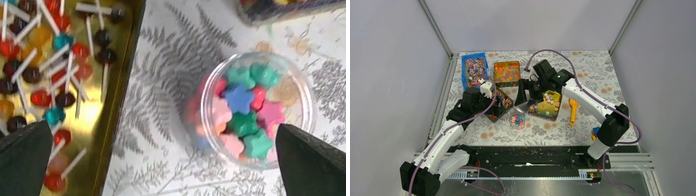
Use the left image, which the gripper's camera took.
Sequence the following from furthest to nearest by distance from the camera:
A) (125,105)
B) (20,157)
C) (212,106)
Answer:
(125,105) > (212,106) > (20,157)

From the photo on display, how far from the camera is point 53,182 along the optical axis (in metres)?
0.275

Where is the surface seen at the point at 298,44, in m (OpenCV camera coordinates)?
(0.113, -0.049, 0.351)

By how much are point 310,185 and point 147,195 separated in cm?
20.7

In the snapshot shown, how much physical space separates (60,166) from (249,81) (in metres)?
0.152

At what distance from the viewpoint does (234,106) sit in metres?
0.287

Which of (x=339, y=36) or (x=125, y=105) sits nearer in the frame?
(x=125, y=105)

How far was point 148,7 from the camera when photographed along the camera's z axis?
319 millimetres

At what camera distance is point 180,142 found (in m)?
0.316

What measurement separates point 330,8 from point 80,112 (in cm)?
23.4

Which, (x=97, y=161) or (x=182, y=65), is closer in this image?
(x=97, y=161)

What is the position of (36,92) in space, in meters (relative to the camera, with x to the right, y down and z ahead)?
(-0.098, -0.004, 0.277)

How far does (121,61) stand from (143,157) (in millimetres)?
76

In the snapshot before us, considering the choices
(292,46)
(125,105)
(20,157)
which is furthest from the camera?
(292,46)

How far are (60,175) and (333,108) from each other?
0.242 m

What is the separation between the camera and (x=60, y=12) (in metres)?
0.285

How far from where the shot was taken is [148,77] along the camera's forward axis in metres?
0.314

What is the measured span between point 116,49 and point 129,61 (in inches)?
1.90

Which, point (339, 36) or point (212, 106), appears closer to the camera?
point (212, 106)

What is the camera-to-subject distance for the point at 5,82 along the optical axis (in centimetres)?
27.2

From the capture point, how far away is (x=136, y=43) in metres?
0.260

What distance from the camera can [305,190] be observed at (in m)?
0.118

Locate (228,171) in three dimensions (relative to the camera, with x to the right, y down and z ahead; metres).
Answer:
(0.045, 0.060, 0.324)
